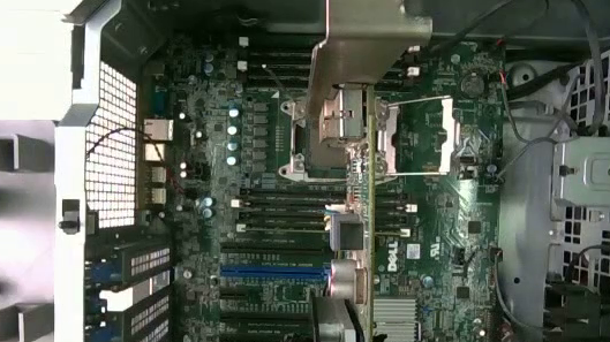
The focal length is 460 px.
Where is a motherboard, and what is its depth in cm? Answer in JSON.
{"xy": [255, 199], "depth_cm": 38.9}
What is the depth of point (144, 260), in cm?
32.8
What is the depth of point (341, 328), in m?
0.129
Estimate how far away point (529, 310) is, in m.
0.407
